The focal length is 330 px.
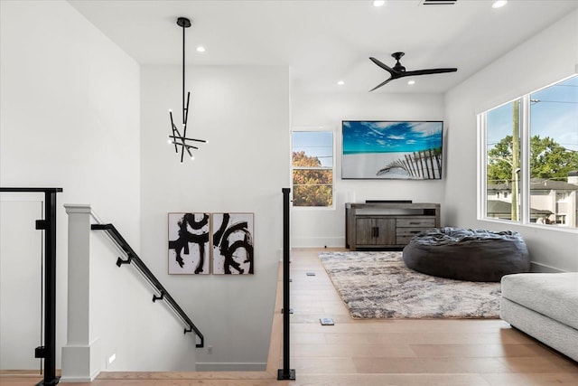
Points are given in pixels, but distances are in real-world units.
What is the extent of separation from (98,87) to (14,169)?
156 centimetres

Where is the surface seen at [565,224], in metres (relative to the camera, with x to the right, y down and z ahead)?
(3.16, 0.36, 3.76)

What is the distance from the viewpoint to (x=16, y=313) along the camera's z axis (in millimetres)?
2037

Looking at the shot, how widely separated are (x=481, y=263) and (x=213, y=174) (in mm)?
3632

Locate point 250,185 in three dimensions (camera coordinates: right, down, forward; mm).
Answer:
(-563, -106, 4836)

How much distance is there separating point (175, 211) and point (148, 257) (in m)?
0.76

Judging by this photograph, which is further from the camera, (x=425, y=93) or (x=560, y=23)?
(x=425, y=93)

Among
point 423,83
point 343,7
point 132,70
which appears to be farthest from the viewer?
point 423,83

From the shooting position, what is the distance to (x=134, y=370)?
3.19 metres

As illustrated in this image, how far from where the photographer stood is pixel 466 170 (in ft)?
18.5

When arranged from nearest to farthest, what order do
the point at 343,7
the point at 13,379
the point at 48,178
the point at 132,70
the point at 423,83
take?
the point at 13,379, the point at 48,178, the point at 343,7, the point at 132,70, the point at 423,83

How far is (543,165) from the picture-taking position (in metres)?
4.04

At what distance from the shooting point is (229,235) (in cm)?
481

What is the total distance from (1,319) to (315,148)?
207 inches

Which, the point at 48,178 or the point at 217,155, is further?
the point at 217,155

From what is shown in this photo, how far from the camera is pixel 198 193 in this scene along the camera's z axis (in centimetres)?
483

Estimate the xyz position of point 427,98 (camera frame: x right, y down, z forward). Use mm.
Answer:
(2683, -1835, 6379)

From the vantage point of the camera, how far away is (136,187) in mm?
4723

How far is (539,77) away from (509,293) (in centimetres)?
291

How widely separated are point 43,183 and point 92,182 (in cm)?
81

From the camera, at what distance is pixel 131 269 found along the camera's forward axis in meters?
3.28

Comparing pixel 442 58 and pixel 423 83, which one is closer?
pixel 442 58

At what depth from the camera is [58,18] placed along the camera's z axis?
301 centimetres
